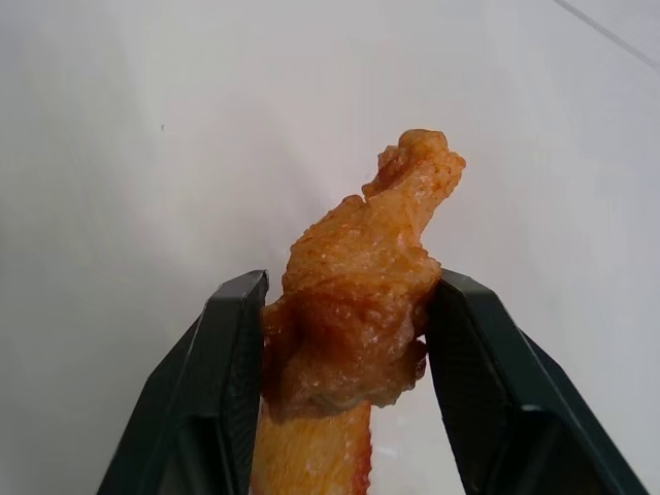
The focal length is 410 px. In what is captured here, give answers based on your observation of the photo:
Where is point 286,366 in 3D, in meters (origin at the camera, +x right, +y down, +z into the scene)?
(-0.008, 0.025, 0.084)

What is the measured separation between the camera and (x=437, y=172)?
0.316ft

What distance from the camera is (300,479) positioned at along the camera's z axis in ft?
0.31

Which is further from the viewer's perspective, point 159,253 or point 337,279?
point 159,253

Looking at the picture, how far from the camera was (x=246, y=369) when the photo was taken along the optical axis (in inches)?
2.86

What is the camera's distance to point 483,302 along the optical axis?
2.93 inches

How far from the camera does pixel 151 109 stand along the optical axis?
0.13 meters

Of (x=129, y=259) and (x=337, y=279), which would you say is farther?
(x=129, y=259)

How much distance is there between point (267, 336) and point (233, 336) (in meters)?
0.02

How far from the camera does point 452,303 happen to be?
3.06 inches

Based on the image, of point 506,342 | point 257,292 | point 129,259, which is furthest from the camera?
point 129,259

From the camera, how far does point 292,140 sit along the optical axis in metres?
0.15

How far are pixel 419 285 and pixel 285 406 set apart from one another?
3.8 cm

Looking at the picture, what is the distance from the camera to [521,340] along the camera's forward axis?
67mm

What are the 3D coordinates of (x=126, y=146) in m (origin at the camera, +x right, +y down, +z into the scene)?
(-0.063, -0.032, 0.129)

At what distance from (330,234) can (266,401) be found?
4.0 cm

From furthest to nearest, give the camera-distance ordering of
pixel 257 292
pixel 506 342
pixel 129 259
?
pixel 129 259 > pixel 257 292 > pixel 506 342

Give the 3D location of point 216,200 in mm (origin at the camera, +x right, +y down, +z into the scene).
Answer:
(-36, -15, 134)

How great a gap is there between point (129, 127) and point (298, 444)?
0.355 feet

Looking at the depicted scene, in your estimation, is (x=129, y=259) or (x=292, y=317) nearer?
(x=292, y=317)

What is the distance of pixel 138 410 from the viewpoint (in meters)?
0.06
